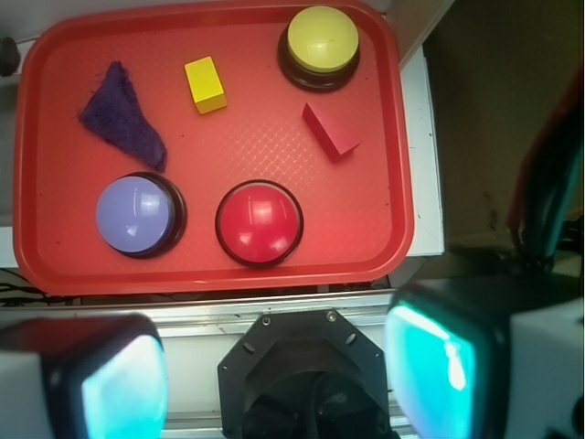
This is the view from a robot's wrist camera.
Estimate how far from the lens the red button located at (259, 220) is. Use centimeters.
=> 27.9 centimeters, roughly.
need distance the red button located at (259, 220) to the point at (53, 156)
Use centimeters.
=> It's about 24.1 centimeters.
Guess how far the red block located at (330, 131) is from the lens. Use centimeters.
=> The red block located at (330, 131) sits about 29.5 centimeters away.
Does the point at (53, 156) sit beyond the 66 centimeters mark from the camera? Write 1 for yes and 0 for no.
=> 0
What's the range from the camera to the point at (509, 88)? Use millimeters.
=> 272 millimeters from the camera.
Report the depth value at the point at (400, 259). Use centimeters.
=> That's 30.4 centimeters.
